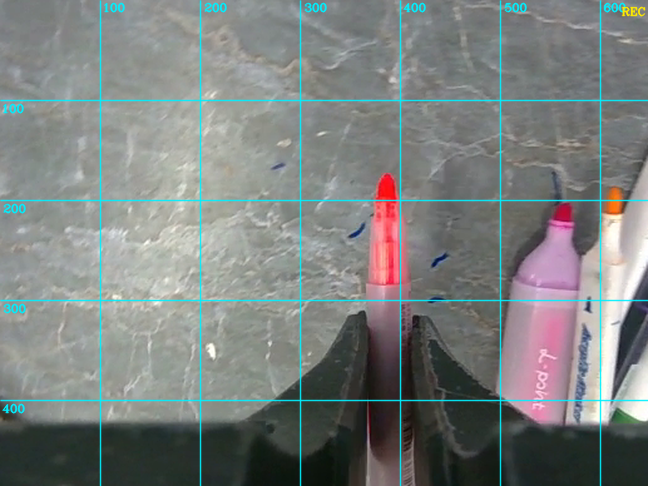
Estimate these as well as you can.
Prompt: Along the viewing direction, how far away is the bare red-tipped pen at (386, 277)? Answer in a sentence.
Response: The camera sees the bare red-tipped pen at (386, 277) at a depth of 12.6 cm.

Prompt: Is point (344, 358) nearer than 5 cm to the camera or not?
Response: no

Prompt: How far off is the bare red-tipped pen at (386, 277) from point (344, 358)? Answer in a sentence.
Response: A straight line from point (344, 358) to the bare red-tipped pen at (386, 277) would be 2.6 cm long.

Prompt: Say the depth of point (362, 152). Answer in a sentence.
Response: Along the camera's viewing axis, point (362, 152) is 16.8 cm out.

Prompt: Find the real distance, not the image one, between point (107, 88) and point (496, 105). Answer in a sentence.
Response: Point (107, 88) and point (496, 105) are 11.8 cm apart.

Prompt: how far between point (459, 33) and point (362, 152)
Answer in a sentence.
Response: The direct distance between point (459, 33) and point (362, 152) works out to 4.5 cm.

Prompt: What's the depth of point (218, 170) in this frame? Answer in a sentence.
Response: The distance from the camera to point (218, 170) is 17.6 cm.

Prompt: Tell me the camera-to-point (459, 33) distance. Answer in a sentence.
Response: In camera coordinates, point (459, 33) has a depth of 15.6 cm.

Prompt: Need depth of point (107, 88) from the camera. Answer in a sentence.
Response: The distance between the lens and point (107, 88) is 17.5 cm.

